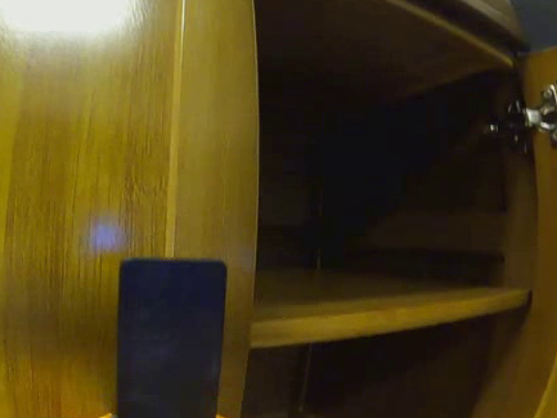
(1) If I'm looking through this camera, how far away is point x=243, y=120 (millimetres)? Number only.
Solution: 153
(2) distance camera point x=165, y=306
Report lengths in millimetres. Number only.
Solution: 107
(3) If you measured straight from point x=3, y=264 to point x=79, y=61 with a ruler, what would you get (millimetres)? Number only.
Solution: 84
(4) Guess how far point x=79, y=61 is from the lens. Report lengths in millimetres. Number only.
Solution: 123
